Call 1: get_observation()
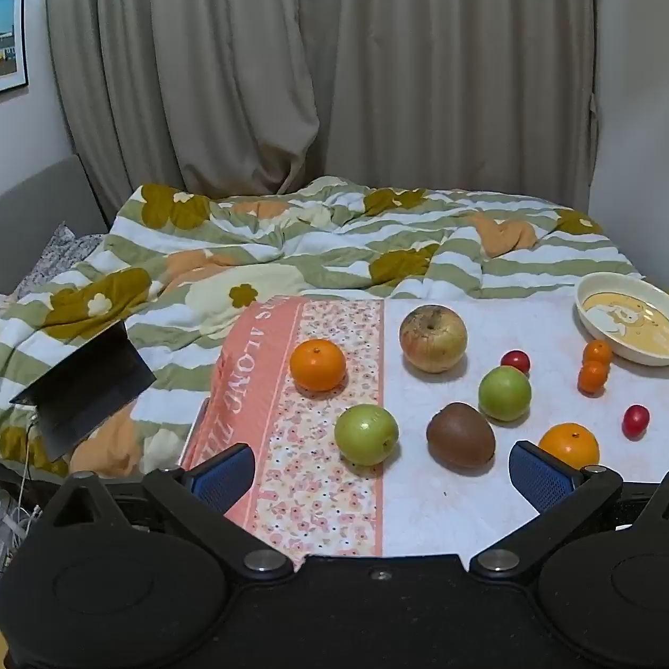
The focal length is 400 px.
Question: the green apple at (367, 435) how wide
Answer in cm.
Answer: Maybe 5.4 centimeters.

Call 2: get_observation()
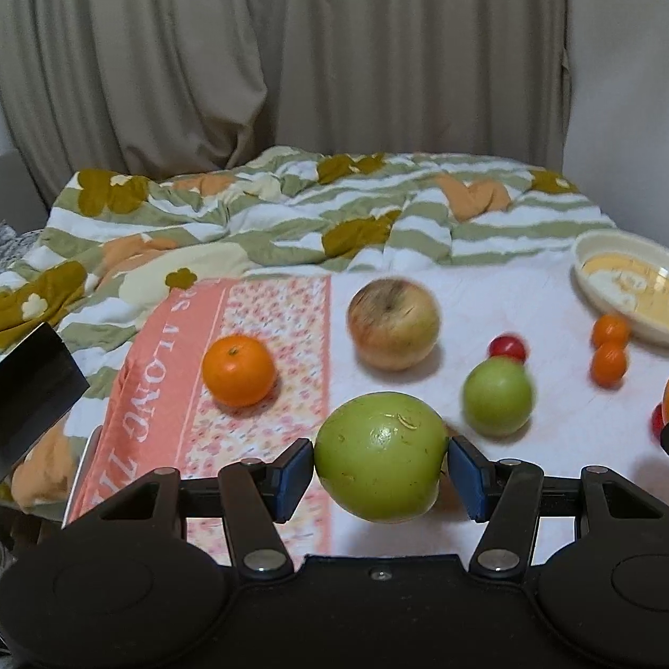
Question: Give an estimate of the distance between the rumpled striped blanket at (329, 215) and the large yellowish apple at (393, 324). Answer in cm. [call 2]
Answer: Close to 72.2 centimeters.

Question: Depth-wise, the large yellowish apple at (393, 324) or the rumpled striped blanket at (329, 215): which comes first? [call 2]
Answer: The large yellowish apple.

